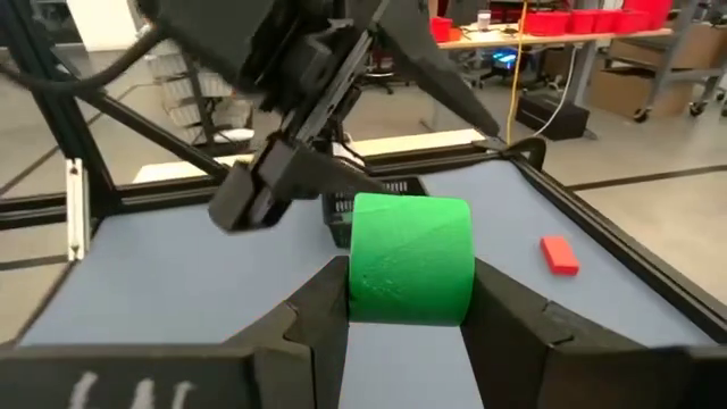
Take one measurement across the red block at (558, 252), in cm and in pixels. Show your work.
Physical span ≈ 5.7 cm
Endpoints: (551, 236), (569, 275)
Span in the image = √((569 − 551)² + (275 − 236)²) = 43 px
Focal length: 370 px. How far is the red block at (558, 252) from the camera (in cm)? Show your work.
Depth = focal length × physical span / span in the image = 370 × 5.7 / 43 = 49.0 cm
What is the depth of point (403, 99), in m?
3.566
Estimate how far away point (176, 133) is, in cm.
249.9
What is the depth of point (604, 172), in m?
2.325
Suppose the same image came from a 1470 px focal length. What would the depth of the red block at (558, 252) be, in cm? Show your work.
Depth = focal length × physical span / span in the image = 1470 × 5.7 / 43 = 194.9 cm
